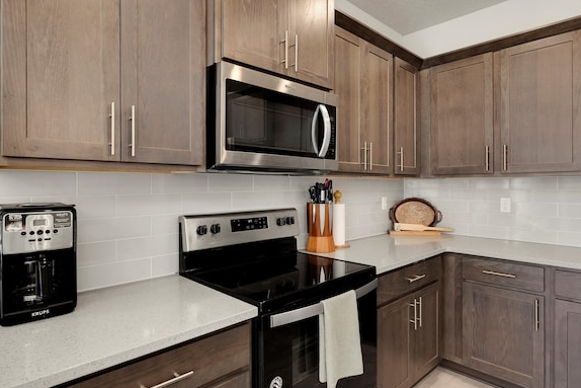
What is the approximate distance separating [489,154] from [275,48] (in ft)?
5.73

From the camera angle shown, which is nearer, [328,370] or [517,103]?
[328,370]

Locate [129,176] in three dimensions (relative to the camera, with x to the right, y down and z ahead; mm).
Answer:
(-698, -75, 1524)

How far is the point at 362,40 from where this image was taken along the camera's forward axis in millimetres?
2223

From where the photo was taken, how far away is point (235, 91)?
1.42m

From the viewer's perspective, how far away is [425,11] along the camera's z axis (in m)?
2.78

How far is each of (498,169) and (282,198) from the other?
152 cm

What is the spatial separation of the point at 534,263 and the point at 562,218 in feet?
2.10

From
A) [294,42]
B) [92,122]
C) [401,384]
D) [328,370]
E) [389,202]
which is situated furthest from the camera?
[389,202]

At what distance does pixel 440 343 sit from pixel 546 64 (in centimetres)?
195

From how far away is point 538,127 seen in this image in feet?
7.35

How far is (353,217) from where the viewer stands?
2662 mm

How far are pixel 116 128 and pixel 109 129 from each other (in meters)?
0.02

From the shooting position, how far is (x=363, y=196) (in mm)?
2767

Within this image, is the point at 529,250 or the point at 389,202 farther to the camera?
the point at 389,202

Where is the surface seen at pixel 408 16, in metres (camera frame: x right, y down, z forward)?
(0.97, -1.46, 2.87)

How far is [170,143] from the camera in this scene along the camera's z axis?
52.4 inches

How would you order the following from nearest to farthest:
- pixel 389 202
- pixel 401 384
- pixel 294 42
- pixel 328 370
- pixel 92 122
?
pixel 92 122, pixel 328 370, pixel 294 42, pixel 401 384, pixel 389 202

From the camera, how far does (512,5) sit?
2.62m

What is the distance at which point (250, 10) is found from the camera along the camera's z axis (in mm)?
1493

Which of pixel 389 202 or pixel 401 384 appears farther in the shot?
pixel 389 202

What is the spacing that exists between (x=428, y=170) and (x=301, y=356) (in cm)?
191

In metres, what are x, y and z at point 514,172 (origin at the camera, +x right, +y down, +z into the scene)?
(1.51, -0.14, 2.34)
